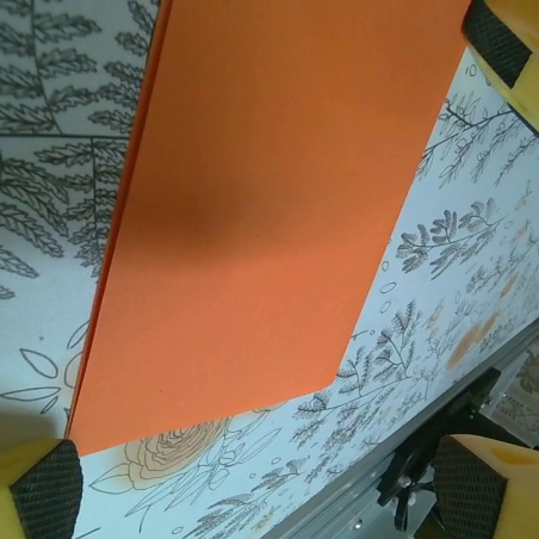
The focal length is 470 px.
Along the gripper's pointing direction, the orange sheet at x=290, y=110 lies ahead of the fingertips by 0.029 meters.
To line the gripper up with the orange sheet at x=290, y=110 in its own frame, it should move 0.006 meters to the right and 0.063 meters up.
